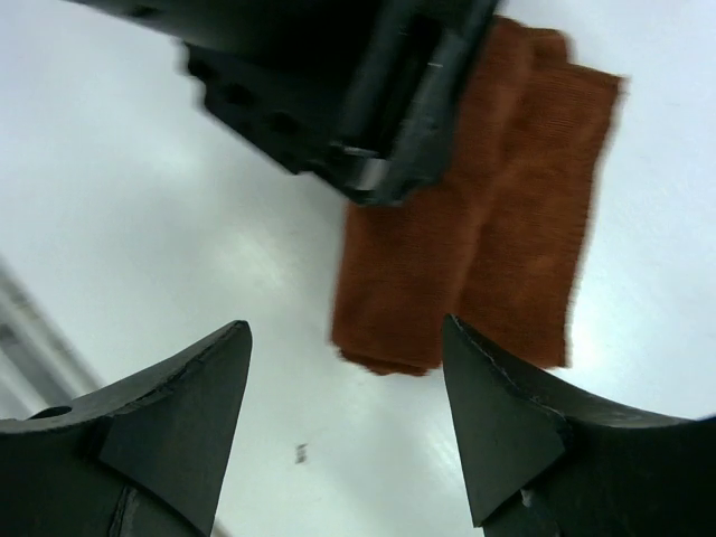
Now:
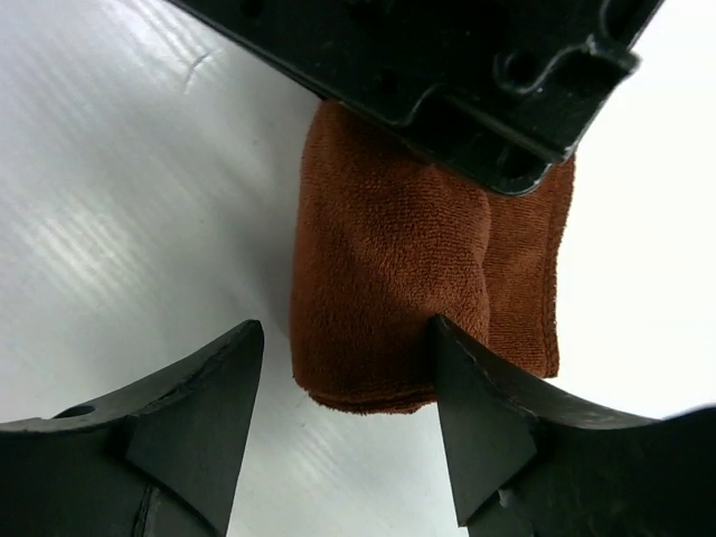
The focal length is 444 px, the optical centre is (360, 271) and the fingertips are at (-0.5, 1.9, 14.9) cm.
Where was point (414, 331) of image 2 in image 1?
[426, 324]
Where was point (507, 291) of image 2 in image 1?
[523, 290]
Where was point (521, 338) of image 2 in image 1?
[535, 330]
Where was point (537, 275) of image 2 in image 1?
[552, 277]
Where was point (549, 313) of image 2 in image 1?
[564, 310]
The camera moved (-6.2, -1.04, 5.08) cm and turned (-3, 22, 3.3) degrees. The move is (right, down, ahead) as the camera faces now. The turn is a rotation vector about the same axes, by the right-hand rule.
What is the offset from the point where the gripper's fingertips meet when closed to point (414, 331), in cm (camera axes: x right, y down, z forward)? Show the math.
Same point in image 1: (426, 324)
Lens distortion: small
Corrected for the turn = (426, 324) rotated by (3, -22, -3.3) degrees = (256, 302)
Parallax in x = 256 - 414 = -158 px
Pixels from centre = 256 - 360 = -104 px
Depth = (focal length × move right - pixels from centre × move ahead) / parallax = (444 × (-6.2) - (-104) × 5.08) / (-158) = (-2752.8 - (-528.32)) / (-158) = -2224.48 / (-158) = 14.1 cm
Right of the camera = (x - centre x) × depth / focal length = (414 - 360) × 14.1 / 444 = 1.7 cm
Down from the camera = (y - centre y) × depth / focal length = (331 - 271) × 14.1 / 444 = 1.9 cm
Offset = (right, down, depth) - fingertips = (1.7, 1.9, 14.1) - (-0.5, 1.9, 14.9) = (2.2, 0.0, -0.8) cm
If I closed now, would that point be between the fingertips? maybe
